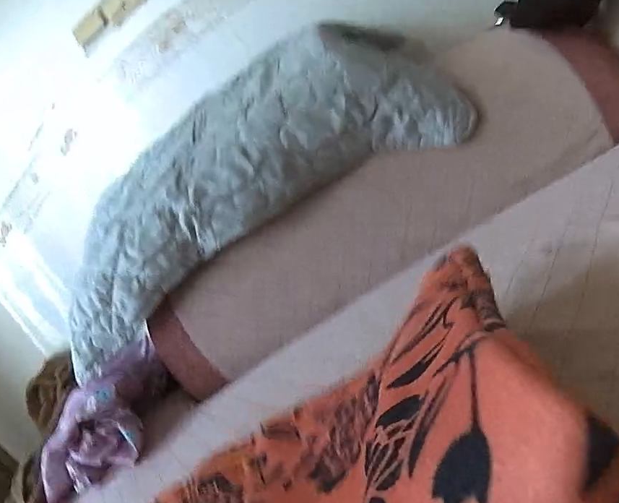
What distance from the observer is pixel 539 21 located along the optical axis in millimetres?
460

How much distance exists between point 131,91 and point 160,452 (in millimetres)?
668

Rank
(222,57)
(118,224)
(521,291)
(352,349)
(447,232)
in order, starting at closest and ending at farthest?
1. (521,291)
2. (352,349)
3. (447,232)
4. (118,224)
5. (222,57)

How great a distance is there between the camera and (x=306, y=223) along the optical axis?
540 mm

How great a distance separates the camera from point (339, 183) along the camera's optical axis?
20.60 inches

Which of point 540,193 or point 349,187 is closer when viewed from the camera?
point 540,193

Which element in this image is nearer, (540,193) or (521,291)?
(521,291)

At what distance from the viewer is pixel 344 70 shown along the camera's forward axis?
495 millimetres

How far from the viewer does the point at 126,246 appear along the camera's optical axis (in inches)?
22.42

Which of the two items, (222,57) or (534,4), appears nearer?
(534,4)

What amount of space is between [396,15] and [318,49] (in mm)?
294

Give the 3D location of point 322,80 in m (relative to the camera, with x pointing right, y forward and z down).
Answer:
(0.005, 0.491, -0.201)

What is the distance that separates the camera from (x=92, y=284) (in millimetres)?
598

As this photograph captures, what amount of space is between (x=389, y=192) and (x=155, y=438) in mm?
458

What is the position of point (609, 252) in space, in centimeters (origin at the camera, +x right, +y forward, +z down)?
(20.8, 26.1, -1.0)

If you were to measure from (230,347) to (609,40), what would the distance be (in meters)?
0.682

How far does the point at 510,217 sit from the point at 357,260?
19.6 centimetres

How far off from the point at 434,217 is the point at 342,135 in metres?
0.146

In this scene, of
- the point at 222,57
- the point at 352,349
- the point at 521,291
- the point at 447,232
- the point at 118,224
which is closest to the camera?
the point at 521,291

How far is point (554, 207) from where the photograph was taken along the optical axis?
37.2 cm

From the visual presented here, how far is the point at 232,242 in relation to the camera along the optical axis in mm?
564

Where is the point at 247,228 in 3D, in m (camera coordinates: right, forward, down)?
(-0.075, 0.530, -0.030)

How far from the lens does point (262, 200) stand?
1.692ft
